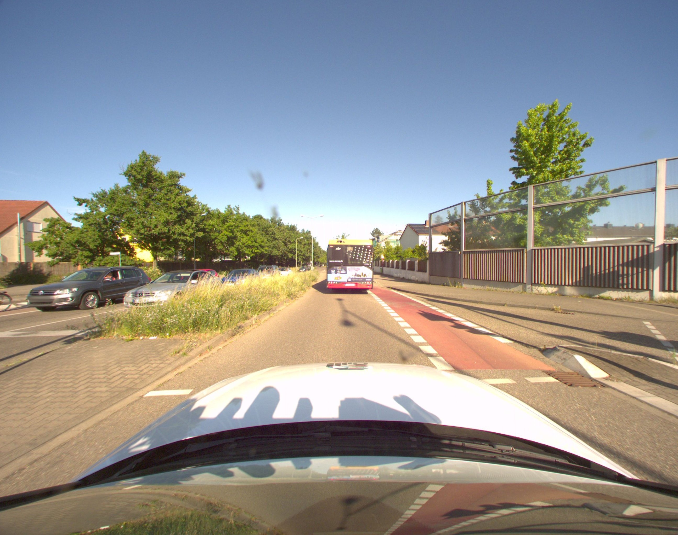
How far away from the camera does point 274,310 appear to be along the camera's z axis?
8.86 meters

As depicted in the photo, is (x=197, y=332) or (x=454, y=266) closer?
(x=197, y=332)

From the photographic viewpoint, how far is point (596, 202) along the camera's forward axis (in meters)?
12.3

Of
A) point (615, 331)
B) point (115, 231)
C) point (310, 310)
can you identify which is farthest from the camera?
point (115, 231)

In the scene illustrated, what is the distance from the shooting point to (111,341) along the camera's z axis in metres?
5.08

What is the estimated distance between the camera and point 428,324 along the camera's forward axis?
6732 mm

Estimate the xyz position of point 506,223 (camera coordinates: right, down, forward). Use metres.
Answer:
(9.80, -2.55, 15.29)

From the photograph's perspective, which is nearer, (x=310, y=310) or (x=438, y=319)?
(x=438, y=319)

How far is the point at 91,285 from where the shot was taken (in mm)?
9993

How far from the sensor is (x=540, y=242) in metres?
13.2

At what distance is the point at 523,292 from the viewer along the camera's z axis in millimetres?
12795

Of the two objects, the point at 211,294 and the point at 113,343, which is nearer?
the point at 113,343

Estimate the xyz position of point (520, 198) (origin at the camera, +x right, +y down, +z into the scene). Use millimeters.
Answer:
(10363, -3889, 14908)

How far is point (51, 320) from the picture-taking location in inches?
313

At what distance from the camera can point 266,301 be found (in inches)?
320

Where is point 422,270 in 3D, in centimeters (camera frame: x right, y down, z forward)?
(690, 36, 2227)

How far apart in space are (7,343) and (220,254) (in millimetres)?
42801

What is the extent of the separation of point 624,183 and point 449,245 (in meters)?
8.69

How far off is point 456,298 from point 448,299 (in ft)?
1.19

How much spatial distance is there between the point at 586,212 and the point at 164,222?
33.3 meters

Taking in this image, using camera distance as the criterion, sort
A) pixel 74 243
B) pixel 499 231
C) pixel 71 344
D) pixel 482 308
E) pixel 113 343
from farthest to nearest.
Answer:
pixel 74 243
pixel 499 231
pixel 482 308
pixel 71 344
pixel 113 343

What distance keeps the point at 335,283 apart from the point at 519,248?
9.69 meters

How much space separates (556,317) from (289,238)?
72.0m
